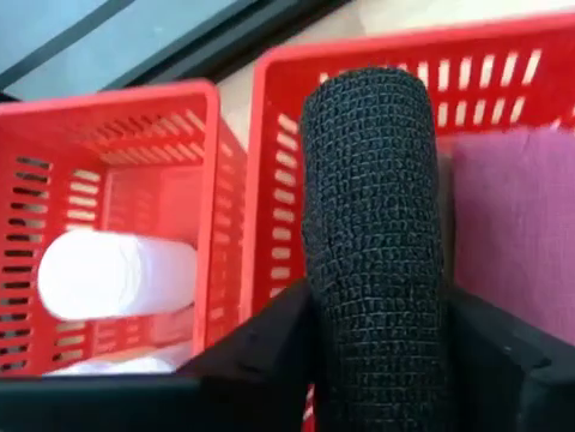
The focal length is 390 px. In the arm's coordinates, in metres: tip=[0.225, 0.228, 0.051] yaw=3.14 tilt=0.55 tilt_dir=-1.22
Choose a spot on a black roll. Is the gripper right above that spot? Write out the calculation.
Black roll: pixel (371, 216)
Spot straight below the gripper: (368, 288)
Gap right in the picture ≈ 0.004 m
Gap up in the picture ≈ 0.016 m
Picture right, in the arm's axes = (cos(yaw), sin(yaw)) = (cos(3.14), sin(3.14)) = (-1.000, 0.002)
Picture up, in the arm's axes = (-sin(yaw), cos(yaw)) = (-0.002, -1.000)
Move = gap right · picture right + gap up · picture up = 0.004 · (-1.000, 0.002) + 0.016 · (-0.002, -1.000) = (-0.004, -0.016) m
Goal = tip + move = (0.225, 0.228) + (-0.004, -0.016) = (0.221, 0.212) m
Distance to move = √((-0.004)² + (-0.016)²) = 0.016 m
Lined up (within 0.02 m)? 0.016 < 0.02, so yes
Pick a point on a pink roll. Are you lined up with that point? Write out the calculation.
Pink roll: pixel (527, 228)
Spot straight below the gripper: (368, 288)
Gap right in the picture ≈ 0.043 m
Gap up in the picture ≈ 0.016 m
Picture right, in the arm's axes = (cos(yaw), sin(yaw)) = (cos(3.14), sin(3.14)) = (-1.000, 0.002)
Picture up, in the arm's axes = (-sin(yaw), cos(yaw)) = (-0.002, -1.000)
Move = gap right · picture right + gap up · picture up = 0.043 · (-1.000, 0.002) + 0.016 · (-0.002, -1.000) = (-0.043, -0.016) m
Goal = tip + move = (0.225, 0.228) + (-0.043, -0.016) = (0.182, 0.212) m
Distance to move = √((-0.043)² + (-0.016)²) = 0.046 m
Lined up (within 0.02 m)? 0.046 ≥ 0.02, so no
